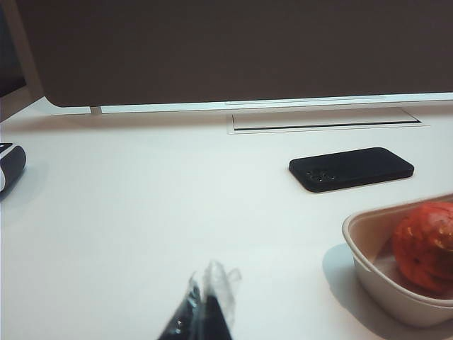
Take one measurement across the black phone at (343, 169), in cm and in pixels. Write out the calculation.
Physical size ≈ 16.8 cm
Endpoints: (296, 177), (405, 160)
Size in pixels = √((405 − 296)² + (177 − 160)²) = 110 px
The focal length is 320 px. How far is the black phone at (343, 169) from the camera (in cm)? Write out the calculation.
Depth = focal length × physical size ÷ size in pixels = 320 × 16.8 ÷ 110 = 48.9 cm
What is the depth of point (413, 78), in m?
0.713
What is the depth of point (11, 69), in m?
0.779
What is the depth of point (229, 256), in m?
0.328
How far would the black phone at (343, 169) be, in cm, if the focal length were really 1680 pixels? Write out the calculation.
Depth = focal length × physical size ÷ size in pixels = 1680 × 16.8 ÷ 110 = 256.6 cm
